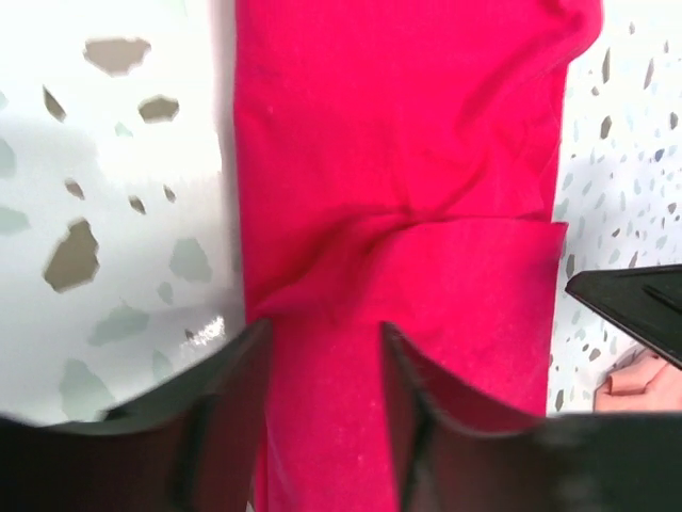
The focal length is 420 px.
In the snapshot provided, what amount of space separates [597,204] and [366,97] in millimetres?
248

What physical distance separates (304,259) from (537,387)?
0.214 m

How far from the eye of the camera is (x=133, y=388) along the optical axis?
15.8 cm

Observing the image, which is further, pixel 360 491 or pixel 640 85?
pixel 640 85

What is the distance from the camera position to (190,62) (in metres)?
0.151

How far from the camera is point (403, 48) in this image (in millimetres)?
195

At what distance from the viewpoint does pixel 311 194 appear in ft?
0.589

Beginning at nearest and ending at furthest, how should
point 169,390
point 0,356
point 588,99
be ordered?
point 169,390, point 0,356, point 588,99

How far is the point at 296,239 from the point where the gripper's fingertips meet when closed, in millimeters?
48

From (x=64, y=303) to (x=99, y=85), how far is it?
74 millimetres

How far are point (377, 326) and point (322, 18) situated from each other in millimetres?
139

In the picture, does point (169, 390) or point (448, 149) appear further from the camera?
point (448, 149)

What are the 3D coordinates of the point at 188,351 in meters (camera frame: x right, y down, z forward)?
(-0.065, 0.037, 0.168)

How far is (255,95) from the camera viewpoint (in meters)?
0.155

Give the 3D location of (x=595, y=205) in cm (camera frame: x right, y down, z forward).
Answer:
(20.1, -4.4, 33.4)

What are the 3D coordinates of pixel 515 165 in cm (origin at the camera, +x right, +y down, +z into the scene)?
(10.1, -5.6, 25.0)

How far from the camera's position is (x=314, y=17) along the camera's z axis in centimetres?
16.4

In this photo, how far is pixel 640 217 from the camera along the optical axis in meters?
0.388

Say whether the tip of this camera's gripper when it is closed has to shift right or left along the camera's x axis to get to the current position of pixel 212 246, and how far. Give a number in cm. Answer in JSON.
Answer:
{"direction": "left", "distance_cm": 4.6}

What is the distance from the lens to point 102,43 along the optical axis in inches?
5.31

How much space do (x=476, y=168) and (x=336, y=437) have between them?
161mm

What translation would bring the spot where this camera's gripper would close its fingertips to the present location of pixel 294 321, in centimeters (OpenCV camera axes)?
(-1.5, 0.3, 3.5)

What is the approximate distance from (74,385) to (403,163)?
16.6 cm

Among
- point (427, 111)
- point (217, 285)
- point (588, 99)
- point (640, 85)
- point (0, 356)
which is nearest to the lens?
point (0, 356)

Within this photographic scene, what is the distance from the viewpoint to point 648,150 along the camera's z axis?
37.3 centimetres

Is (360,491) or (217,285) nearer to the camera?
(217,285)

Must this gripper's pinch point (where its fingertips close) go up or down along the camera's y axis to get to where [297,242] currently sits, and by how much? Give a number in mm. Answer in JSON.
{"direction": "up", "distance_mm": 32}
